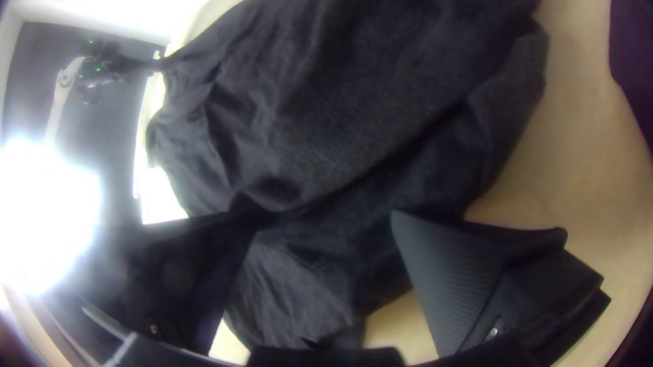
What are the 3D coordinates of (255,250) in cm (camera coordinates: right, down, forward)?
(-6.2, 8.2, 18.4)

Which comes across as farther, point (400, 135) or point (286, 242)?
point (286, 242)

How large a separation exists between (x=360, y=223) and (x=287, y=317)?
118 millimetres

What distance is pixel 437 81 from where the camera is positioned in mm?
94

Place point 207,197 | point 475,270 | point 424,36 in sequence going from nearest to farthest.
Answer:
point 475,270 < point 424,36 < point 207,197

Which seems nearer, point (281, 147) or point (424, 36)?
point (424, 36)

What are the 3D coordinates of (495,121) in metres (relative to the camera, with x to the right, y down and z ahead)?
(0.072, -0.015, 0.080)

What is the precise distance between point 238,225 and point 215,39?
0.294 meters

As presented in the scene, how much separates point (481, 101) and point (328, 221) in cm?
10.4

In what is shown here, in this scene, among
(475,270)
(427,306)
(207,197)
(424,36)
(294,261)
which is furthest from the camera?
(207,197)

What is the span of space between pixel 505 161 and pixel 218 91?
0.209 m

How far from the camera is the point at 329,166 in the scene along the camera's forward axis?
128mm

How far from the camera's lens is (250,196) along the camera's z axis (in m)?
0.162

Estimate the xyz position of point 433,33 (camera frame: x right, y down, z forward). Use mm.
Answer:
(52, -59, 93)

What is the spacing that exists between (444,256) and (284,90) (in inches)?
4.84

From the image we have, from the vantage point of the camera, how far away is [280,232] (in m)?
0.155

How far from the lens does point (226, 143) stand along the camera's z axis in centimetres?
18.6

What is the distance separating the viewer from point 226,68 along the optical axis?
0.175 meters

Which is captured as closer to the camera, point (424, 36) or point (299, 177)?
point (424, 36)

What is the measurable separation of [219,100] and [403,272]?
0.185 m

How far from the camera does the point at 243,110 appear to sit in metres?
0.170

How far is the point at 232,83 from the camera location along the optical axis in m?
0.171

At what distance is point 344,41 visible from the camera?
0.117 m
